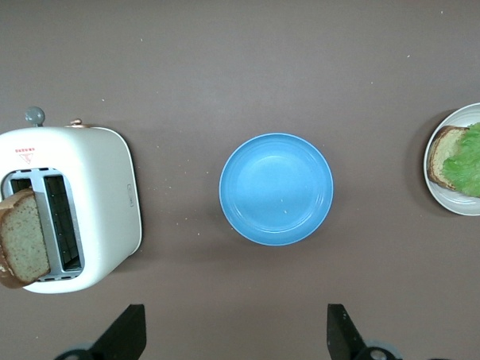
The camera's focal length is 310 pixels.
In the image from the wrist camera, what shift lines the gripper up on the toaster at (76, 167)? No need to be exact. left: 22 cm, up: 8 cm
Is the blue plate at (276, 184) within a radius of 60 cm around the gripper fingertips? yes
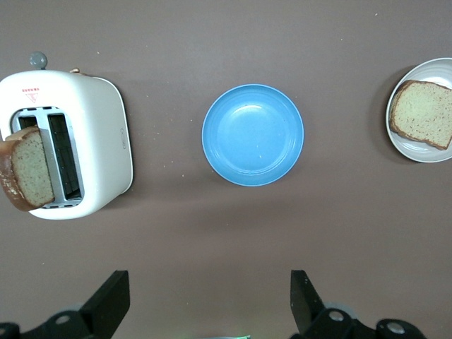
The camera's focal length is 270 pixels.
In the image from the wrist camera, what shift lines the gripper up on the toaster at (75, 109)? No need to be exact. left: 21 cm, up: 13 cm
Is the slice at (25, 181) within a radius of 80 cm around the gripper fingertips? yes
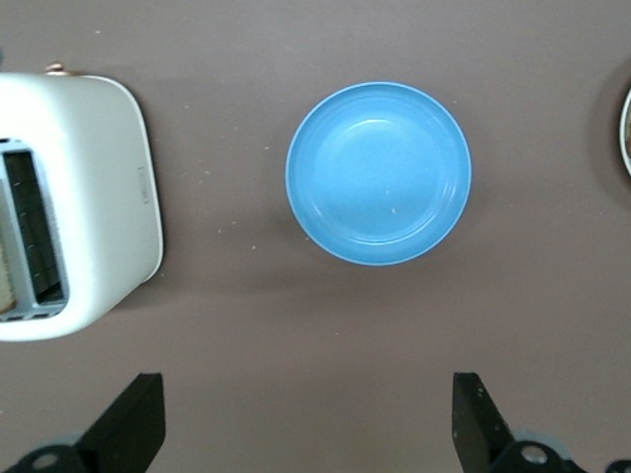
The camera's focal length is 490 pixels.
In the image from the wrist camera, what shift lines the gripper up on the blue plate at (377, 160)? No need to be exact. right: 5 cm, up: 7 cm
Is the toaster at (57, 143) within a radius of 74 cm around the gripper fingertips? yes
